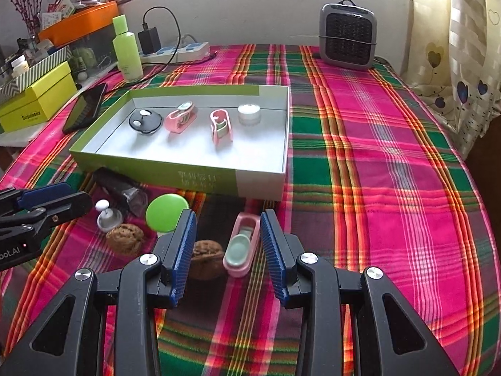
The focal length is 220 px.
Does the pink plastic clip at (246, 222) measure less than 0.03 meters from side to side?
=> yep
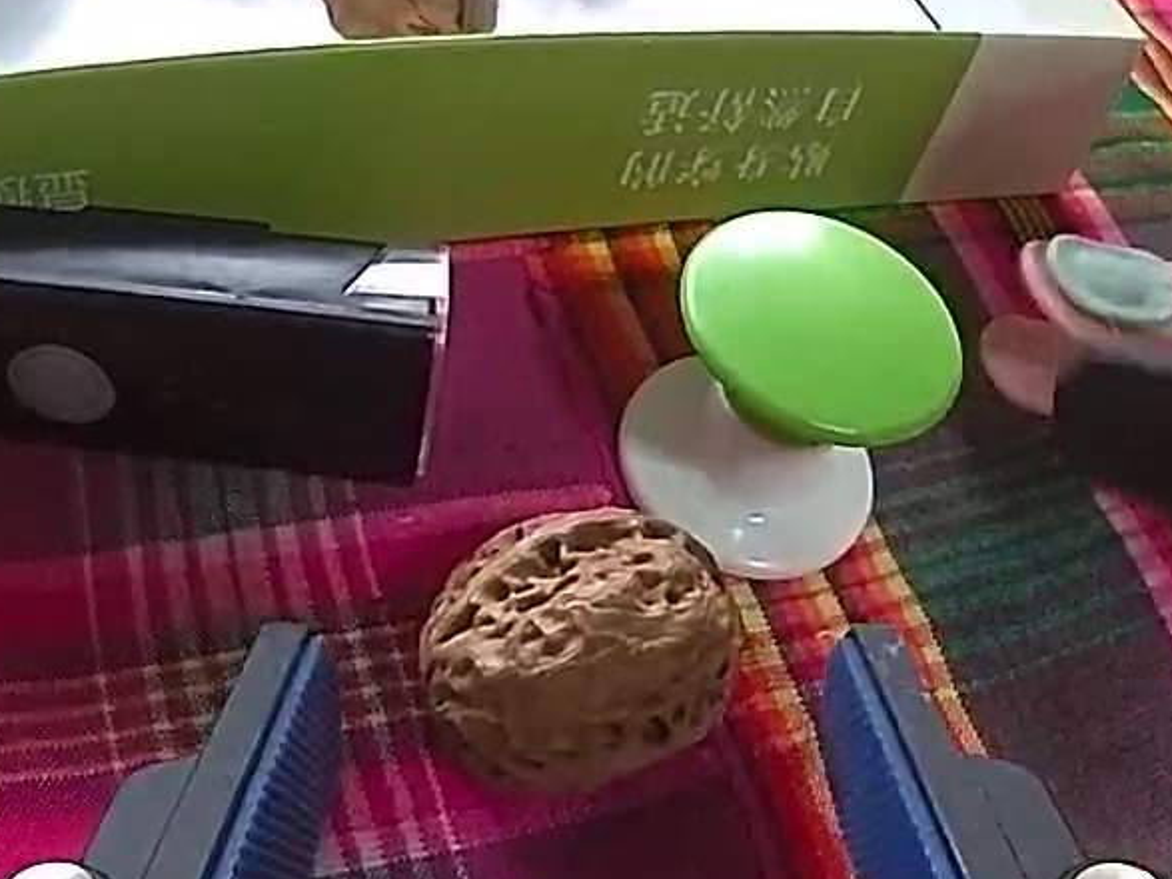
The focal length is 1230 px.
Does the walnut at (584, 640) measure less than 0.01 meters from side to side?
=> nope
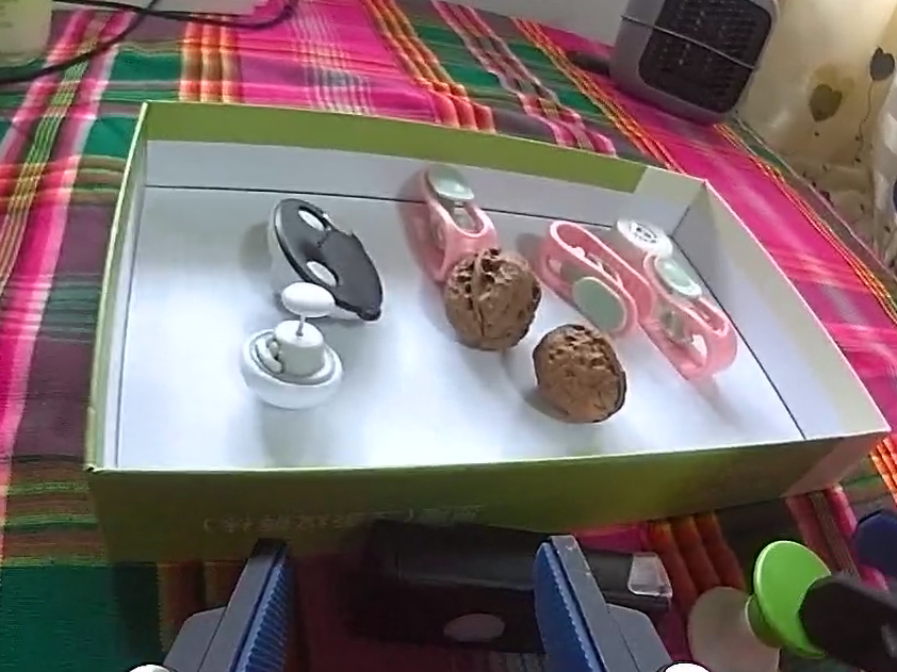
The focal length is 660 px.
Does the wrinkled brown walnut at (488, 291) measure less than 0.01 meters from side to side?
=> nope
